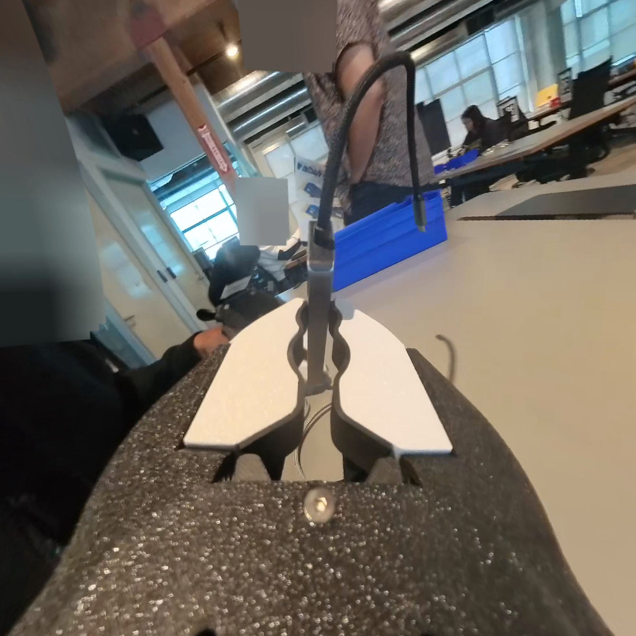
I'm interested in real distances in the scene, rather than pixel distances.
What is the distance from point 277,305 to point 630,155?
463.7 cm

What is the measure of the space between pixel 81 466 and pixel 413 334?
1.161 feet

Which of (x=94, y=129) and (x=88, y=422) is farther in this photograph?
(x=94, y=129)

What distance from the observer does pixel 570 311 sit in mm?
236

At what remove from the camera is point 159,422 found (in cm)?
6.6

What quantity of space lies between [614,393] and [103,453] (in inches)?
16.28

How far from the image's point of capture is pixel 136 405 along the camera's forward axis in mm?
323

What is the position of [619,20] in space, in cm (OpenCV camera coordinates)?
(508.9, -503.3, 450.7)

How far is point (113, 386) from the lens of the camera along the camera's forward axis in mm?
315

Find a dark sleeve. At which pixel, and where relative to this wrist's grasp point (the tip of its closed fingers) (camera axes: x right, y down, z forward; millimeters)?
(69,413), offset (-237, 102, 112)

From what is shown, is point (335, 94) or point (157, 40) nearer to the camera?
point (335, 94)

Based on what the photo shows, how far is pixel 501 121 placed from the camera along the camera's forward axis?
3011mm

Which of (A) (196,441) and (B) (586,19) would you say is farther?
(B) (586,19)

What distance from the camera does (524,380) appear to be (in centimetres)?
19.8

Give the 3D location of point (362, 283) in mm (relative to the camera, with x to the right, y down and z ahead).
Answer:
(96, -74, 577)

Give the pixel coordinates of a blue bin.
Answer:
[389, 240]

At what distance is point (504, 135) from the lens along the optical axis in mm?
2983

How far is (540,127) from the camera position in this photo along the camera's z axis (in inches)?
161.20

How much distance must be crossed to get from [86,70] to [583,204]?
151.27 inches

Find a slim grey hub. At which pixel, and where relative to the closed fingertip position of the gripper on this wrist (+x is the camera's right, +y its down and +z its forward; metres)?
[320,268], offset (0.001, -0.008, -0.040)
